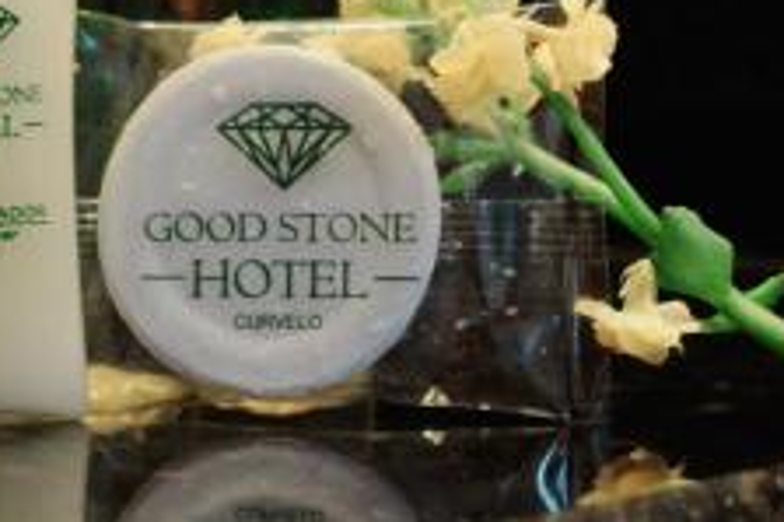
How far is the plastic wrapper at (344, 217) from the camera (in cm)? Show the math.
Opposite edges: (79, 221), (605, 221)
True size ≈ 6.4 cm
Size in pixels = 605 − 79 = 526 px
Focal length ≈ 3830 px
Distance = focal length × true size / size in pixels = 3830 × 6.4 / 526 = 46.6 cm
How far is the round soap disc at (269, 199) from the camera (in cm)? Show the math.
Opposite edges: (269, 45), (269, 397)
True size ≈ 4.2 cm
Size in pixels = 397 − 45 = 352 px
Distance = focal length × true size / size in pixels = 3830 × 4.2 / 352 = 45.7 cm
